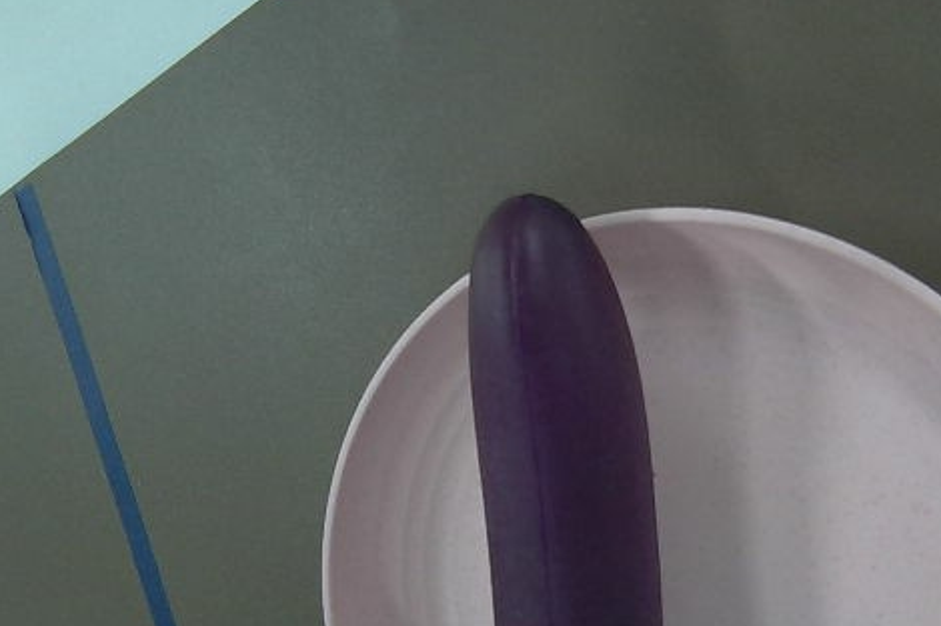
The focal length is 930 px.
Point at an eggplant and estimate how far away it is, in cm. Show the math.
Position in the image: (559, 413)
Opposite edges: (487, 524), (653, 511)
Size in pixels = √((653 - 487)² + (524 - 511)²) = 167 px
True size ≈ 3.8 cm
Distance from the camera = focal length · true size / size in pixels = 930 · 3.8 / 167 = 21.2 cm
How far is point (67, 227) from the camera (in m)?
0.341
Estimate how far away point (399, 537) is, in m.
0.269
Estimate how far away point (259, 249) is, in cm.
30.4
